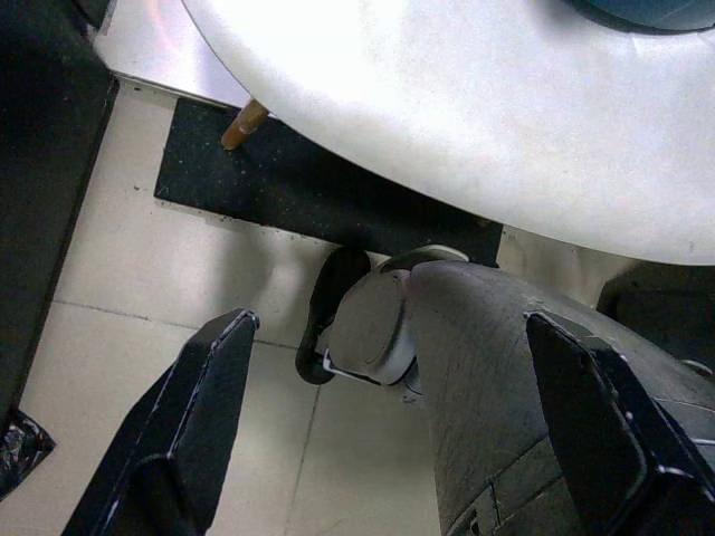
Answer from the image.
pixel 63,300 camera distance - 593 millimetres
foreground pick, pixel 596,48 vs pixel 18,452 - pixel 596,48
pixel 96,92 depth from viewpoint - 542 millimetres
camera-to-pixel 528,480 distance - 105 millimetres
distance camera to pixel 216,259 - 621 millimetres
